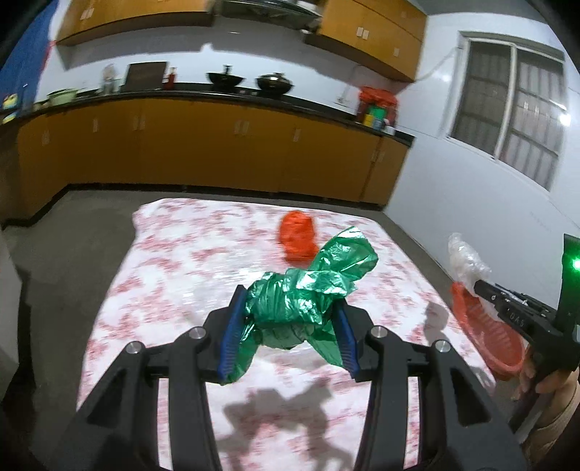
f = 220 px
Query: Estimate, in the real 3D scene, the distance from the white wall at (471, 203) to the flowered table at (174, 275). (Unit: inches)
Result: Around 72 inches.
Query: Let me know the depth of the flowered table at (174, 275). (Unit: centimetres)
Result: Around 28 centimetres.
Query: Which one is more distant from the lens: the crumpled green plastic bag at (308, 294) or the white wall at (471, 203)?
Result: The white wall.
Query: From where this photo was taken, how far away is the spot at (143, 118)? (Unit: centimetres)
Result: Around 115 centimetres.
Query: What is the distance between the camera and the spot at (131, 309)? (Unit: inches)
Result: Around 8 inches.
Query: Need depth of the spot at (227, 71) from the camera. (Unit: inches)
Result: Around 51 inches.
